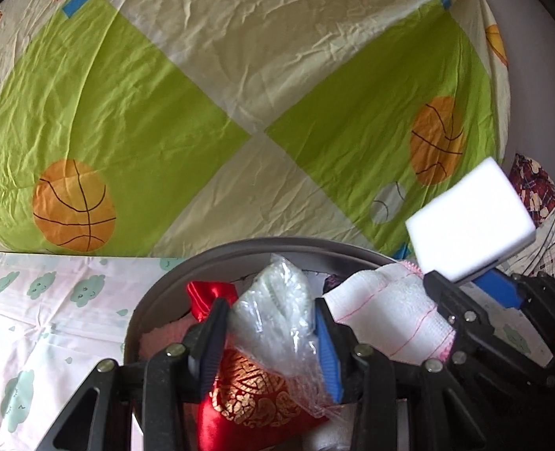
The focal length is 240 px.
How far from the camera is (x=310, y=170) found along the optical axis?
1.023ft

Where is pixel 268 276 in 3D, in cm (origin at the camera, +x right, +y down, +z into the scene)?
(-0.4, 2.6, 12.1)

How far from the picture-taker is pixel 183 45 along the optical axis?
0.189 metres

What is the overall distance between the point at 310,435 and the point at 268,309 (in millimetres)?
79

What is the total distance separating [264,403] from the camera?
0.090 meters

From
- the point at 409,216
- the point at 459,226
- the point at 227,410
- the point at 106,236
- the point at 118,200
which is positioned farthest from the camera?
the point at 409,216

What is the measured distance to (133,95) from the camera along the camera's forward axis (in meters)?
0.197

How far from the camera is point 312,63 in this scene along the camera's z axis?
23.1 centimetres

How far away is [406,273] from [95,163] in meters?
0.338

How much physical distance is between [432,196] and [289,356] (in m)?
0.385

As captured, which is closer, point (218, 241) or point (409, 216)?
point (218, 241)

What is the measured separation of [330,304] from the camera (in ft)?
0.549

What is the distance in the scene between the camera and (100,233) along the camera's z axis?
26.8 centimetres

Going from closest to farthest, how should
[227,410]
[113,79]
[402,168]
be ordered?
[227,410]
[113,79]
[402,168]

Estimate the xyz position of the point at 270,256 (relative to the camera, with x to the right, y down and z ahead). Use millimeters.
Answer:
(-8, 34, 266)

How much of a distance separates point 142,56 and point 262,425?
323mm

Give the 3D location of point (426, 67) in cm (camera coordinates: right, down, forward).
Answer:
(23.6, -25.5, 26.5)

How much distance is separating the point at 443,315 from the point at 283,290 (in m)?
0.097

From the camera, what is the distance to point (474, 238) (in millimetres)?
109

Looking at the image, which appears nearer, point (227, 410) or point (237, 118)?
point (227, 410)

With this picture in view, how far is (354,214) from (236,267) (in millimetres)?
195

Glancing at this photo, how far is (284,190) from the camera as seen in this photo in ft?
1.035
